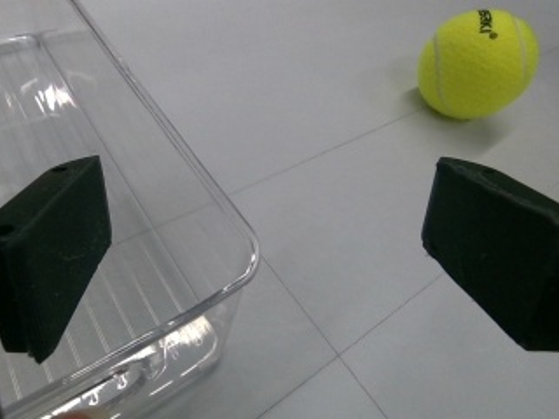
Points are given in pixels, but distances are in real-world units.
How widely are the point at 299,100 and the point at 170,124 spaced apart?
0.294 feet

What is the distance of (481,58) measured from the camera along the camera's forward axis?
23.0cm

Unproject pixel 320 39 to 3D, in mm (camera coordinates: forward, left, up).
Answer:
(311, -32, 138)

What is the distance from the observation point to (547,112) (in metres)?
0.305

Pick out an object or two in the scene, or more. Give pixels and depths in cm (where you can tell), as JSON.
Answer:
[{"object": "ball", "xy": [477, 61], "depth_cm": 23.1}, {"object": "clear plastic tray", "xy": [161, 149]}]

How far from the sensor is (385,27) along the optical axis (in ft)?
1.132

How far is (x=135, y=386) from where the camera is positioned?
0.129 m

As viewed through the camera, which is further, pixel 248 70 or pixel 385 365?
pixel 248 70

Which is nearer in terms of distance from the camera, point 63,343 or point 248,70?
point 63,343

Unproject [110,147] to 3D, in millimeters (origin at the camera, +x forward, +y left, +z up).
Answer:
(196, 91, 34)

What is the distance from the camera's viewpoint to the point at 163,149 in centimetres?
20.3

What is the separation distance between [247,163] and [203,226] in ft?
0.162

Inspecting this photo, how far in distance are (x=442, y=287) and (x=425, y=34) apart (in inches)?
10.23

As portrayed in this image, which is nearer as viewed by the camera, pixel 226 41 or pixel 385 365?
pixel 385 365

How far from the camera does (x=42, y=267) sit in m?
0.066

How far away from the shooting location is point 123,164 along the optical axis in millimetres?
190

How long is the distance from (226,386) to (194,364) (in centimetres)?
1.4

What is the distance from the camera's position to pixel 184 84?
0.242 meters
